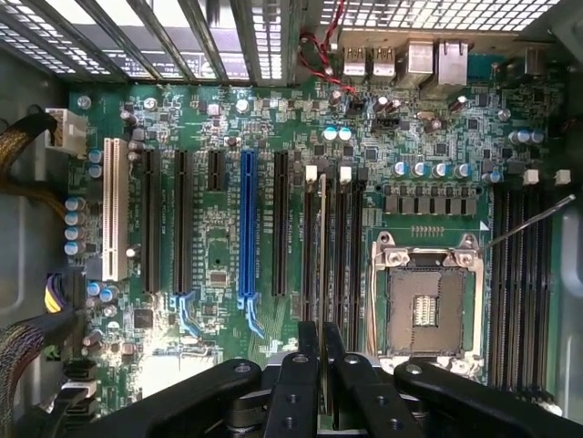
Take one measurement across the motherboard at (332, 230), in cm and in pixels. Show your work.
Real size ≈ 29.4 cm
Edges: (67, 252), (529, 215)
Size in pixels = √((529 − 67)² + (252 − 215)²) = 463 px
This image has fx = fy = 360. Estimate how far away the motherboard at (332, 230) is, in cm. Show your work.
Depth = focal length × real size / size in pixels = 360 × 29.4 / 463 = 22.9 cm
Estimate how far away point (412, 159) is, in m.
0.232
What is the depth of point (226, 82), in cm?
22.5
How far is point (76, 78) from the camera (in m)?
0.220
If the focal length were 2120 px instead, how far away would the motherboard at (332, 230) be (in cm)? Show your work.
Depth = focal length × real size / size in pixels = 2120 × 29.4 / 463 = 134.6 cm
